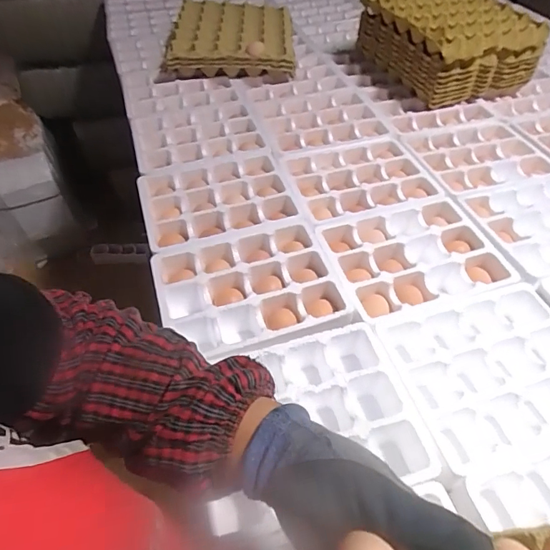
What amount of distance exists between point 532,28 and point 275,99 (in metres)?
0.599

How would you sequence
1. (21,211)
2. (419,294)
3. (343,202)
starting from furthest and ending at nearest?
(21,211)
(343,202)
(419,294)

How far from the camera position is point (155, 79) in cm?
98.4

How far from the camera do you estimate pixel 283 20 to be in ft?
3.434

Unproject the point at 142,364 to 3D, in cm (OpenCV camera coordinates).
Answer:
(-10.3, 6.9, 33.2)

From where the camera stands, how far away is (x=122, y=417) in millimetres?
320

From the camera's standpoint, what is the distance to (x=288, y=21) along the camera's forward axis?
1.072 m

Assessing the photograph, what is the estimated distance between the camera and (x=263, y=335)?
531 mm

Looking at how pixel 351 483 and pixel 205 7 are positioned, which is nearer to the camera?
pixel 351 483

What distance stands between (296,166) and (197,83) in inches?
15.79

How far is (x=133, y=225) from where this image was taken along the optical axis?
1875mm

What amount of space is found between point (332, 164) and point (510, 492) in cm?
56.3

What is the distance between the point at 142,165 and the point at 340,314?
468 mm

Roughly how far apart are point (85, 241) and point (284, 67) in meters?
1.257

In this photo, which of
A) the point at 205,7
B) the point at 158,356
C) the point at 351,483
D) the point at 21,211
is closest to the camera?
the point at 351,483

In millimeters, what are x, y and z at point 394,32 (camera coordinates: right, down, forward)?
(273, -554, 927)

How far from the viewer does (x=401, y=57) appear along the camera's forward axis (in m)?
0.927

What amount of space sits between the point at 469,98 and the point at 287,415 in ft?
2.974

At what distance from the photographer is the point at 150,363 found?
13.10 inches

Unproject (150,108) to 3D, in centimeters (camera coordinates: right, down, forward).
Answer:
(-26.7, -35.8, 88.1)

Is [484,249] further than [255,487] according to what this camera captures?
Yes

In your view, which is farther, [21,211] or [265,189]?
[21,211]

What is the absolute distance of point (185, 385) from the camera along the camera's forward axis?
0.311 metres
